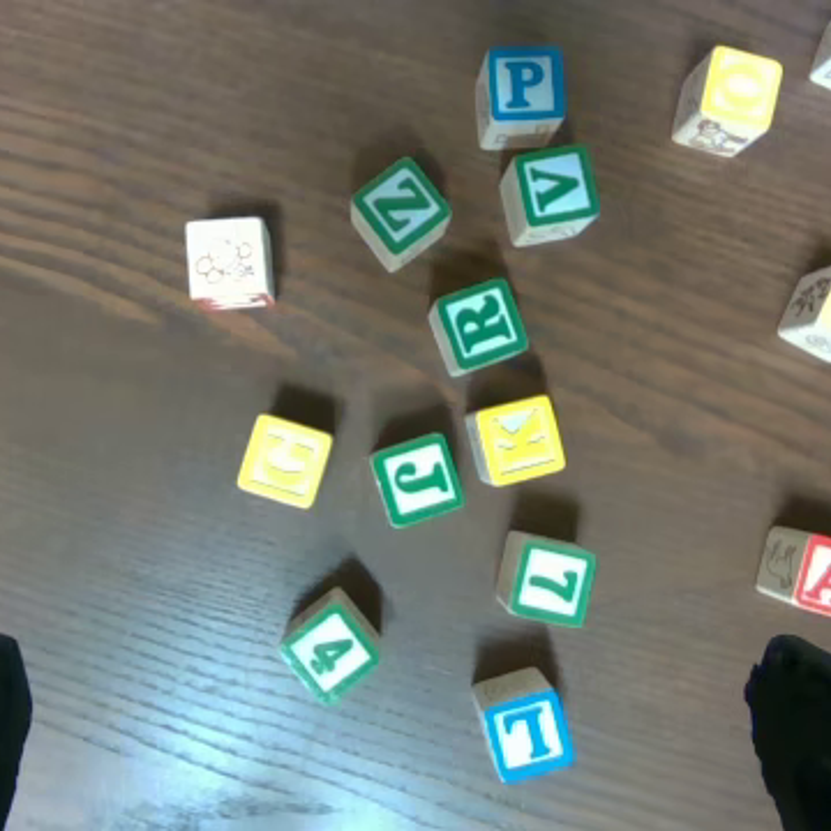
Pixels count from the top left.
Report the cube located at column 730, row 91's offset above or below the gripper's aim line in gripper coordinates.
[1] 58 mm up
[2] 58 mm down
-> [1] 58 mm up
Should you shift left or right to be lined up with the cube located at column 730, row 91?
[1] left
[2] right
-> [2] right
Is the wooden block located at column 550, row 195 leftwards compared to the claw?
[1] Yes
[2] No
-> [2] No
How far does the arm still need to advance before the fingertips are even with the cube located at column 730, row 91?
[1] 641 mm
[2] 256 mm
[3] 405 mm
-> [2] 256 mm
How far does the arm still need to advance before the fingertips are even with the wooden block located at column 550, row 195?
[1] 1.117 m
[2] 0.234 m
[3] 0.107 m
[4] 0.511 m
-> [2] 0.234 m
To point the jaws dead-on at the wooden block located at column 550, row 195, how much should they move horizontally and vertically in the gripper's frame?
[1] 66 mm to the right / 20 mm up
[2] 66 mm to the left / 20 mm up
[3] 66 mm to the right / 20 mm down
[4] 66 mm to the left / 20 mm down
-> [1] 66 mm to the right / 20 mm up
